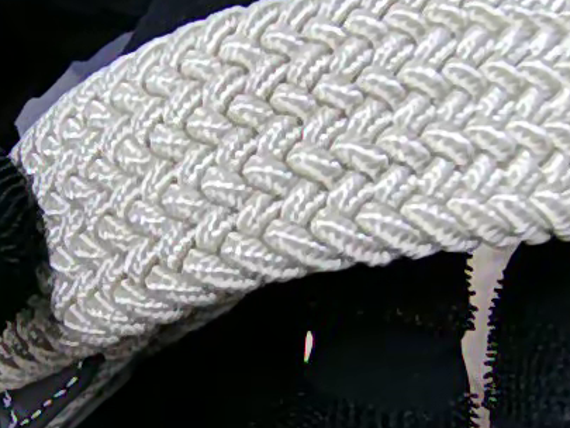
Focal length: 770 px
Query: Report the depth value at the spot at pixel [173, 168].
(A) 87 cm (B) 41 cm (C) 9 cm (D) 19 cm
Result: (C)
Query: What's the straight distance from the spot at pixel [437, 95] over to the spot at pixel [87, 135]?
(A) 2 cm (B) 8 cm (C) 4 cm (D) 16 cm
Result: (C)
Query: Can you tell how far the spot at pixel [353, 52] is from the camera?
(A) 17 cm (B) 64 cm (C) 9 cm (D) 33 cm
Result: (C)
Query: From the camera, how far is the spot at pixel [437, 95]?
(A) 9 cm (B) 15 cm (C) 5 cm
Result: (A)
Query: How far is the spot at pixel [87, 135] from where the picture was taken?
(A) 9 cm (B) 5 cm
Result: (A)
